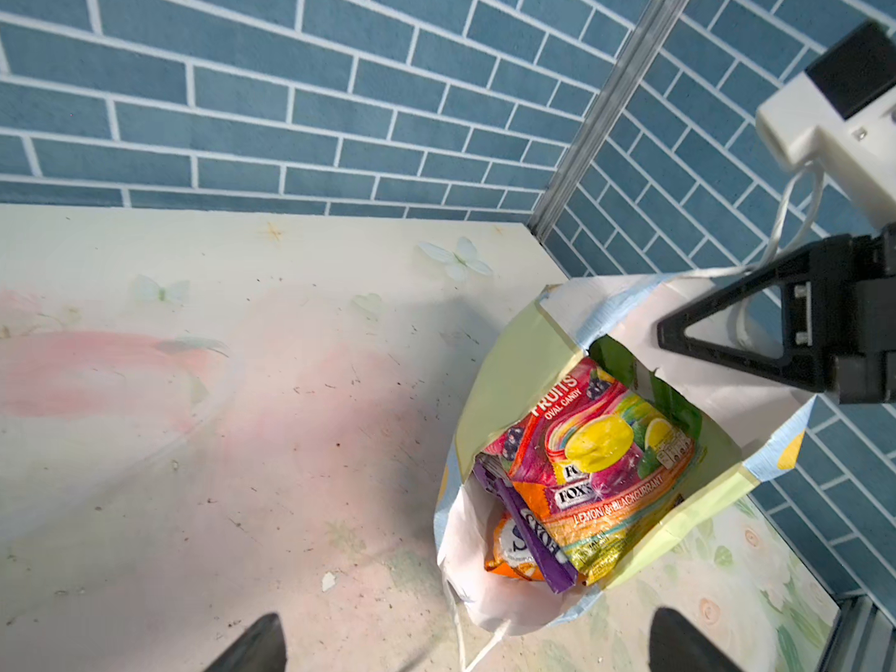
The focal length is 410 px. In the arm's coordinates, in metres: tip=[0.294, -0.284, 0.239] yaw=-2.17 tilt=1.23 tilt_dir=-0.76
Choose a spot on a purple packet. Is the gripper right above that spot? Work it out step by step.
Purple packet: at (553, 564)
Spot straight below the gripper: below the image
Offset right in the image ≈ 0.113 m
Offset up in the image ≈ 0.069 m
Image right, in the arm's axes = (cos(yaw), sin(yaw)) = (cos(-2.17), sin(-2.17)) = (-0.564, -0.826)
Image up, in the arm's axes = (-sin(yaw), cos(yaw)) = (0.826, -0.564)
Move = offset right · image right + offset up · image up = 0.113 · (-0.564, -0.826) + 0.069 · (0.826, -0.564) = (-0.007, -0.132) m
Target = tip + move = (0.294, -0.284) + (-0.007, -0.132) = (0.287, -0.416) m
Length of the move = √((-0.007)² + (-0.132)²) = 0.132 m
Lined up (within 0.02 m)? 0.132 ≥ 0.02, so no
